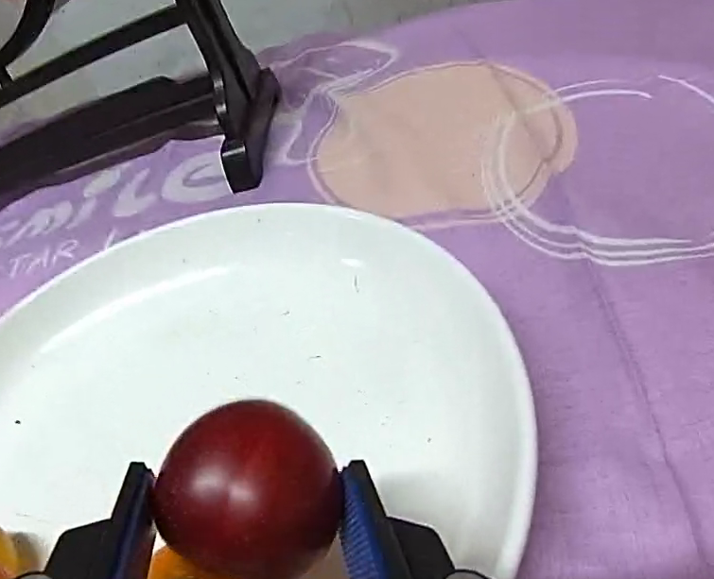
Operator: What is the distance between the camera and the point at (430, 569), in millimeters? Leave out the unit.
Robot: 86
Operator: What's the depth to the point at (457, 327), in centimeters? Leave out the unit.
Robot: 18.3
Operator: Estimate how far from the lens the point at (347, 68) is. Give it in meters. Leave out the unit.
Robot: 0.421
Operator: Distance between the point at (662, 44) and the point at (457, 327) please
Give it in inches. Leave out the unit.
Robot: 11.2
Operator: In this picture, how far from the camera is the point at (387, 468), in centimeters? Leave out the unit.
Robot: 17.2
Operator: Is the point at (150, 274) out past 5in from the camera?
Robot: Yes.
